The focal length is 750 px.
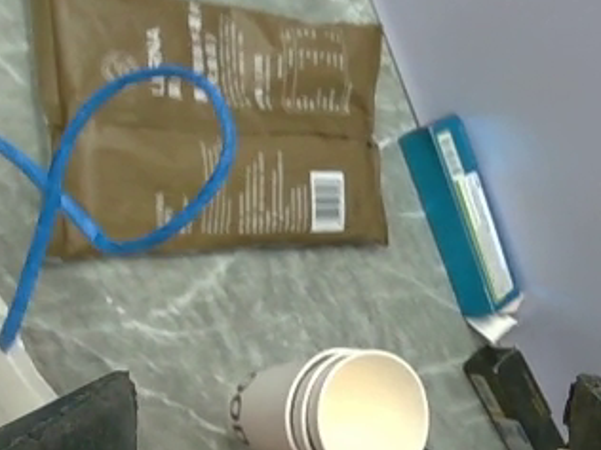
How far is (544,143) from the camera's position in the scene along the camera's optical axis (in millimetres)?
645

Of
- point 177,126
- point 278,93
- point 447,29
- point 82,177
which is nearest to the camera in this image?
point 82,177

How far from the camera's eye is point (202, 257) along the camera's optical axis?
1.895 feet

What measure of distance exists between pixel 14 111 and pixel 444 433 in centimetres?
44.9

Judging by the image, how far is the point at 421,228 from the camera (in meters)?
0.707

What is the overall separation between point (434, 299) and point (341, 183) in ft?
0.528

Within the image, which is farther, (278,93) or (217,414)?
(278,93)

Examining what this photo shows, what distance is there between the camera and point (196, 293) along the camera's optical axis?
1.867 ft

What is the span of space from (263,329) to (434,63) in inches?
11.85

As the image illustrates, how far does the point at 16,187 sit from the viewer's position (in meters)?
0.514

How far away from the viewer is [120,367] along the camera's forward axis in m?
0.528

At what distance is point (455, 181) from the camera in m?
0.689

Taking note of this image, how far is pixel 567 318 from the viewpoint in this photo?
27.05 inches

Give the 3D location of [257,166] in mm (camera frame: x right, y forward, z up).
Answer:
(-31, 578, 43)

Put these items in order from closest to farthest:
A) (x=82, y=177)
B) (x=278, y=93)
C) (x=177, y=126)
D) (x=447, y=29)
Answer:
(x=82, y=177) < (x=177, y=126) < (x=278, y=93) < (x=447, y=29)

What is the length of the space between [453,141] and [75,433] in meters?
0.612

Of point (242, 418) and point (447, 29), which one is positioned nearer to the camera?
point (242, 418)

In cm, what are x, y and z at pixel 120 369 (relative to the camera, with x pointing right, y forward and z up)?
(-12.4, 52.7, -10.1)

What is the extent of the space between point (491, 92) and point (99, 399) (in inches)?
23.46

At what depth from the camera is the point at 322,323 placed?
0.627 m

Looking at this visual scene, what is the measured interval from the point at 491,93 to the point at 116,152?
1.098ft

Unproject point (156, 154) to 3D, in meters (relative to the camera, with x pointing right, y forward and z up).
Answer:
(-0.098, 0.539, 0.048)

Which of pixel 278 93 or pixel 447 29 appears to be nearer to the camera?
pixel 278 93
